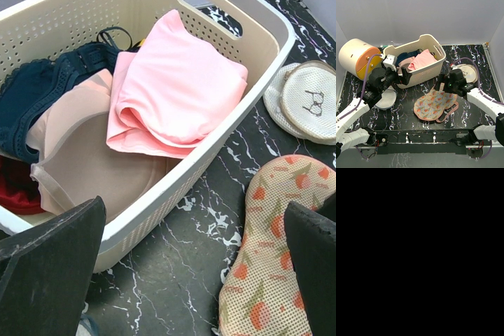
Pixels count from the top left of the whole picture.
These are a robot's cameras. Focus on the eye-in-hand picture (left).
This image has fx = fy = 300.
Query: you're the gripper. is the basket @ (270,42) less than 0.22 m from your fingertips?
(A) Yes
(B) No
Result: B
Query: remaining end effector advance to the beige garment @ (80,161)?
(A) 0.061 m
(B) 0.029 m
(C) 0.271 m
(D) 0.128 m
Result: D
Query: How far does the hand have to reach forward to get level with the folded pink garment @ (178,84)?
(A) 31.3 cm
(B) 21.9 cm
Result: B
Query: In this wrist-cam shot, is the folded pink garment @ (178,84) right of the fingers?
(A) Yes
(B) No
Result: B
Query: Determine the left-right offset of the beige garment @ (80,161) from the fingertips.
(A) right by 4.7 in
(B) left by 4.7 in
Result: B
